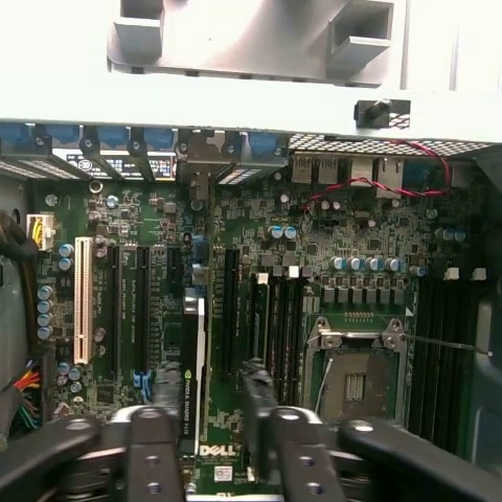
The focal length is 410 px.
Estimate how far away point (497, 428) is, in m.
0.28
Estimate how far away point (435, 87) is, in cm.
30.9
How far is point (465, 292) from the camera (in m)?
0.30
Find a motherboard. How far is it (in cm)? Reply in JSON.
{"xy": [293, 274], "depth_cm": 27.5}
